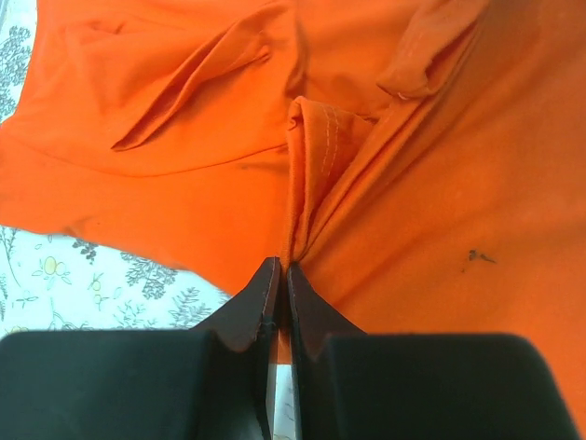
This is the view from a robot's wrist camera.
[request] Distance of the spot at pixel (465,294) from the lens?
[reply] Estimated at 6.4 inches.
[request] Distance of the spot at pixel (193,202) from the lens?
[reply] Estimated at 8.3 inches.
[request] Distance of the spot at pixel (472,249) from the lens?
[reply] Estimated at 6.4 inches.
